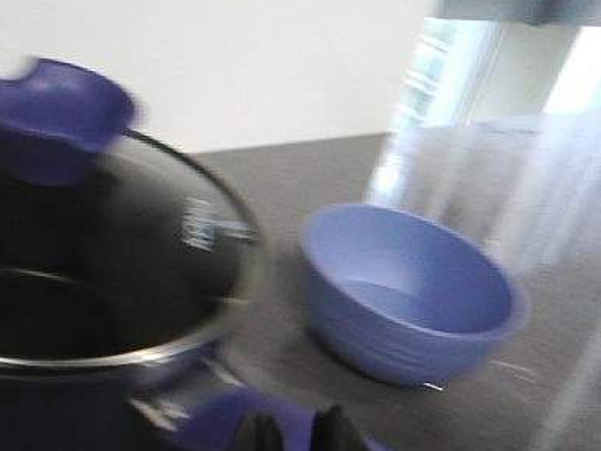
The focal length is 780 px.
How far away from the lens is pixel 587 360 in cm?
58.7

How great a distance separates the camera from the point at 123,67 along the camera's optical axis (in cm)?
60.3

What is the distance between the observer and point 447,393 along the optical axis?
504mm

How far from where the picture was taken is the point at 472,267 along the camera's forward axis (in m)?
0.555

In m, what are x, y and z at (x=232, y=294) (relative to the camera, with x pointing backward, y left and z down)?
(-0.268, 0.023, 0.024)

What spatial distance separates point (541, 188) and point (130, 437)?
692 millimetres

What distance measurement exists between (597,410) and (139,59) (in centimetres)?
42.3

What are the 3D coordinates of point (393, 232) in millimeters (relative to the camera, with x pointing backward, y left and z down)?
(-572, -69, 5)

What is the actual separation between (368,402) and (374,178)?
31.0cm

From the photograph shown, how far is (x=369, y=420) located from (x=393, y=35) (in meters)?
0.471

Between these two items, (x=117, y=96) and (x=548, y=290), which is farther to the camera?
(x=548, y=290)

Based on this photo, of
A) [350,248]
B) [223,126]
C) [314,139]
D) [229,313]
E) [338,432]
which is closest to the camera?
[338,432]

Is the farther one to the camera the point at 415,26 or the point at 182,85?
the point at 415,26

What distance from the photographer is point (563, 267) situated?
710mm

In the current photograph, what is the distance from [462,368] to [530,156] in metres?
0.521

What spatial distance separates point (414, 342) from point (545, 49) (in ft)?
4.668

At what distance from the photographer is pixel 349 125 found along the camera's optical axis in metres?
0.844

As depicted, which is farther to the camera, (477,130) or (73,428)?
(477,130)

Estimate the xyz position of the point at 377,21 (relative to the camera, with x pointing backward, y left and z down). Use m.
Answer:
(-0.779, -0.077, -0.202)

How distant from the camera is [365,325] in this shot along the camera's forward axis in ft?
1.489

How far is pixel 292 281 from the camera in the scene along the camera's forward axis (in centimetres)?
56.2

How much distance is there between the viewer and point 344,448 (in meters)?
0.098

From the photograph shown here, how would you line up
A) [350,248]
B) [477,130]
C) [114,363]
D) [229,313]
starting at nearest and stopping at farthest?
[114,363], [229,313], [350,248], [477,130]
